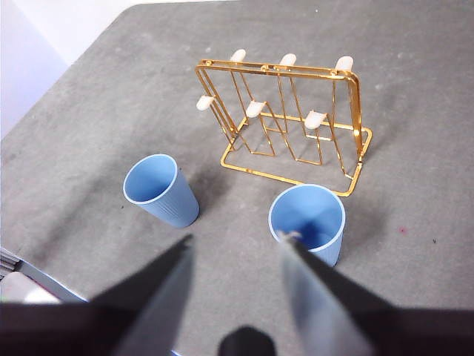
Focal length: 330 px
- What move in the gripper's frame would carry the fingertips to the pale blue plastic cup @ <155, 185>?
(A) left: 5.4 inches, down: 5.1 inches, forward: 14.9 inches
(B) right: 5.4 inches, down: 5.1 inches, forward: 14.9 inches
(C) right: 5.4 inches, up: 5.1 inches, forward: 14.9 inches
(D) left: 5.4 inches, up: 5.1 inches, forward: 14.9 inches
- A
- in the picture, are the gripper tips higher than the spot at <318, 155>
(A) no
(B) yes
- A
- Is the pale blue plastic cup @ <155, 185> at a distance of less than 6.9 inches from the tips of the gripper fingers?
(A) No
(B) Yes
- A
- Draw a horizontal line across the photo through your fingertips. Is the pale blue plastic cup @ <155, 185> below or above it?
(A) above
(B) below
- A
